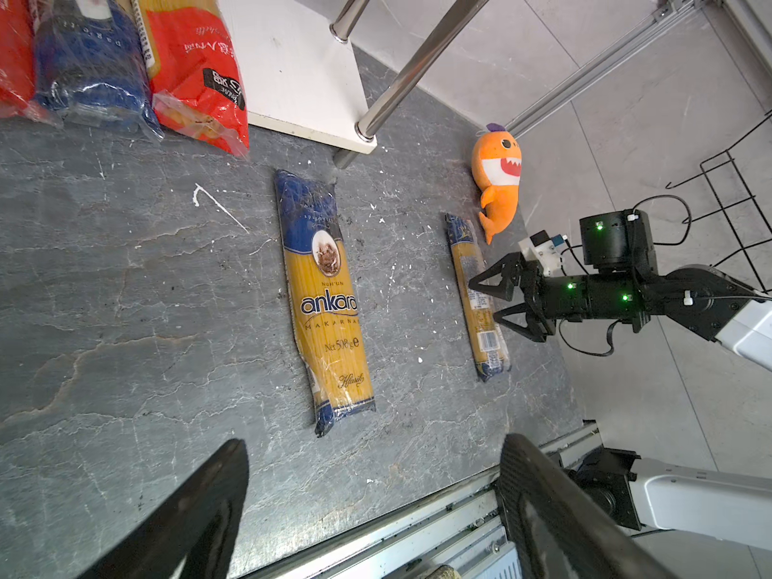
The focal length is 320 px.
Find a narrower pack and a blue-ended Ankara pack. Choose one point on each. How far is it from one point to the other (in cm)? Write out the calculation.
Narrower pack: pixel (477, 321), depth ≈ 54.3 cm
Blue-ended Ankara pack: pixel (328, 300), depth ≈ 36.1 cm
Offset in the image plane ≈ 22.9 cm
Depth offset = 54.3 − 36.1 = 18.2 cm
Total distance = √(offset in the image plane² + depth offset²) = √(22.9² + 18.2²) = 29.3 cm
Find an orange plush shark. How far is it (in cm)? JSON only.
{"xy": [498, 175], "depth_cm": 67.6}
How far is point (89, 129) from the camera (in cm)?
29.6
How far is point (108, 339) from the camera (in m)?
0.26
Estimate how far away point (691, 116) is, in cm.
64.5
